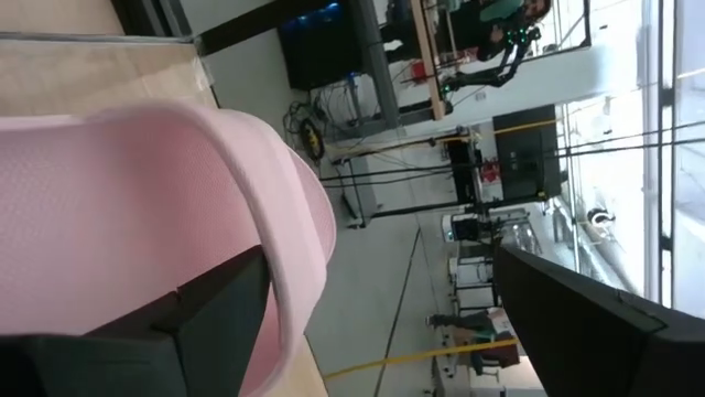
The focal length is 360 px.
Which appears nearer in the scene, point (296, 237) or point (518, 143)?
point (296, 237)

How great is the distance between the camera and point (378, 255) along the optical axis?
3.280m

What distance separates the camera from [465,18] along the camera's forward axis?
2346 mm

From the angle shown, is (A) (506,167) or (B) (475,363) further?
(B) (475,363)

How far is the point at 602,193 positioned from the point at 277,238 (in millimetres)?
4969

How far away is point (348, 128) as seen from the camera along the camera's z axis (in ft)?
8.449

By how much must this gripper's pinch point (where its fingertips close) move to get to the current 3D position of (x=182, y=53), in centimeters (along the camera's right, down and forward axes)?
(-9.7, -9.4, 6.8)

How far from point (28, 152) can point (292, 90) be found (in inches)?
88.25

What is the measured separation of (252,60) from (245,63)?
0.281 ft

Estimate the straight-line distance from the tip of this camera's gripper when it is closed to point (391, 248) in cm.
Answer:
362.9

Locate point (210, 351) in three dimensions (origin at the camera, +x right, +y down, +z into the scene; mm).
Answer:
(-29, 30, 70)

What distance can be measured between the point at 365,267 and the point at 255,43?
1.811 metres

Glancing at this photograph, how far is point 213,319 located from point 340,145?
2.623 meters

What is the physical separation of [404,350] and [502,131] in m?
2.321

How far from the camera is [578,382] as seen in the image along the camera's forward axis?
74 mm

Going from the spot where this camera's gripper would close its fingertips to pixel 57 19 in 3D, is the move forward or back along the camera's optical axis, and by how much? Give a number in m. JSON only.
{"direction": "forward", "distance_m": 0.052}

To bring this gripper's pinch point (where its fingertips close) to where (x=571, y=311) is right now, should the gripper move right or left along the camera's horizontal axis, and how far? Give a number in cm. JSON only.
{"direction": "right", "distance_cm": 3.6}

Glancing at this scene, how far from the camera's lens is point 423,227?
5.056 m

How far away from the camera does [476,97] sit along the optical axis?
11.215ft

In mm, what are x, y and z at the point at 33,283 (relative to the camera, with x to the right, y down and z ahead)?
(-94, 24, 103)

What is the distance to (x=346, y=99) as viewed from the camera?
2.571 metres

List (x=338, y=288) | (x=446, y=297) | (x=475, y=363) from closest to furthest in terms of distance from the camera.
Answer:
(x=338, y=288), (x=475, y=363), (x=446, y=297)

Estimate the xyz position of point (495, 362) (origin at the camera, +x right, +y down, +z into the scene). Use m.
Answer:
(1.879, 2.152, 4.756)

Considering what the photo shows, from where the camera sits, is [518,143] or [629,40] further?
[629,40]

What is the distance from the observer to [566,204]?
453.6cm

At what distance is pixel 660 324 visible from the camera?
0.060 metres

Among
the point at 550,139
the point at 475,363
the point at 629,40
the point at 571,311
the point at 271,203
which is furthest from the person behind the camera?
the point at 475,363
